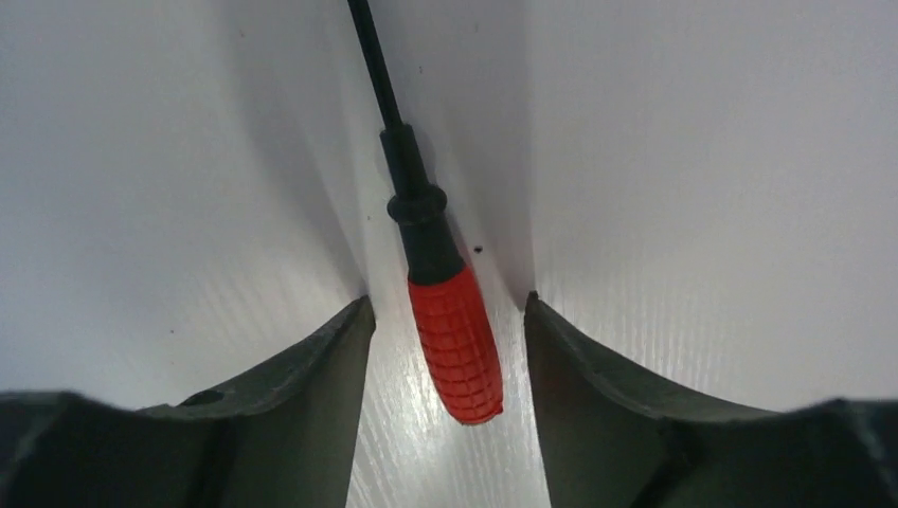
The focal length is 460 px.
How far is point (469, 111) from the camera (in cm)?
12.2
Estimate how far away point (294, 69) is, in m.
0.12
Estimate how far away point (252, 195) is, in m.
0.13
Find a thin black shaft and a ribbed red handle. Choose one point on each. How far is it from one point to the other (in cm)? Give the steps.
Thin black shaft: pixel (391, 116), depth ≈ 11.9 cm
Ribbed red handle: pixel (447, 304), depth ≈ 13.5 cm
Difference across the image ≈ 5.3 cm
Depth difference = 13.5 − 11.9 = 1.6 cm
Total distance = √(difference across the image² + depth difference²) = √(5.3² + 1.6²) = 5.5 cm
